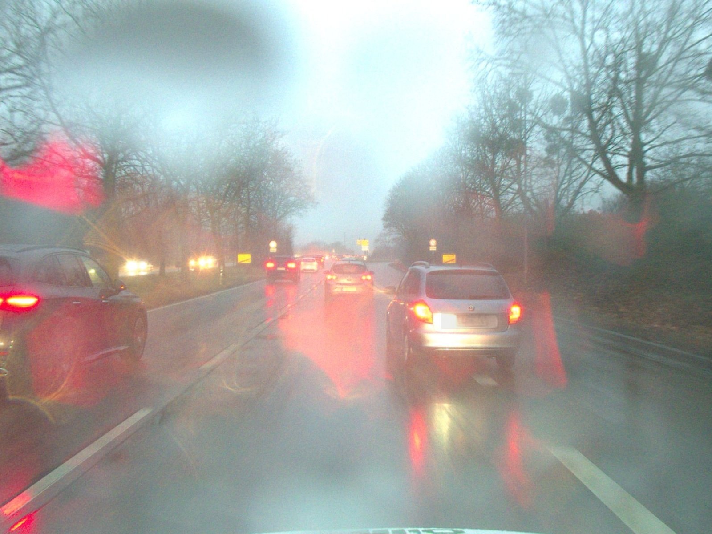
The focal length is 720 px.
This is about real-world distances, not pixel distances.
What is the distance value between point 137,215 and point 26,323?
43292 mm

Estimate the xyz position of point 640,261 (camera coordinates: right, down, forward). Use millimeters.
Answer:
(9704, -177, 24291)

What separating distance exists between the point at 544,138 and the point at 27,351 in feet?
115

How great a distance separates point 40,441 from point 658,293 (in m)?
16.7

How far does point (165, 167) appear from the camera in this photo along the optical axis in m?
41.4

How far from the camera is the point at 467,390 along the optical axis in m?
9.28

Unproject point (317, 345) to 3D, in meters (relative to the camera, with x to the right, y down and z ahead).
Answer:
(-1.34, 2.57, 24.96)

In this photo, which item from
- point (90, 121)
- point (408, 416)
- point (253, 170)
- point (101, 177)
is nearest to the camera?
point (408, 416)

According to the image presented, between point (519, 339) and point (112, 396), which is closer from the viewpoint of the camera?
point (112, 396)

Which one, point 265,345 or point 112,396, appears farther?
point 265,345

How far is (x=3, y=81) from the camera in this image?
1637 cm

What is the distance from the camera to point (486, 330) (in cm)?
934

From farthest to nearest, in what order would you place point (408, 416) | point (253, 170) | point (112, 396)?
point (253, 170) > point (408, 416) > point (112, 396)

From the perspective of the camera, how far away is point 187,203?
41016 mm

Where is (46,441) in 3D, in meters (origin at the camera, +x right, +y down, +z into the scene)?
(-2.53, 1.36, 5.94)

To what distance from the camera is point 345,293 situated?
81.6 feet

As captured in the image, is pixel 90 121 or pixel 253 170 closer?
pixel 90 121

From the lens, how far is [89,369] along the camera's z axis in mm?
9042

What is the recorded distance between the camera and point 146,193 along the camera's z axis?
100 ft

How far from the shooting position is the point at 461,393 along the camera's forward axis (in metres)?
9.22

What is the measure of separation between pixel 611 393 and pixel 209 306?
43.2 metres

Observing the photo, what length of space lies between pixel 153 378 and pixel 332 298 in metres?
15.8

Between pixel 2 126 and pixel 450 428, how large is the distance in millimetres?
17882
